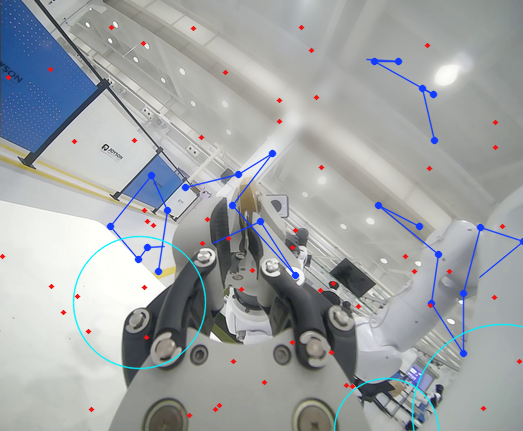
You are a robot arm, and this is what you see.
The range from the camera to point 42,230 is 0.37m.
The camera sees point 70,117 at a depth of 1.80m.
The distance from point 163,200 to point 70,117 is 2.65m.
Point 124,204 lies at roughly 3.12m from the camera.
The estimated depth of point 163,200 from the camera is 4.38m.
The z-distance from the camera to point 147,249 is 2.48m.
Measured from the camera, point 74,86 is 1.64m away.
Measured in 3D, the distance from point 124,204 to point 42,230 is 3.18m.
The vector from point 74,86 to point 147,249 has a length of 1.84m.
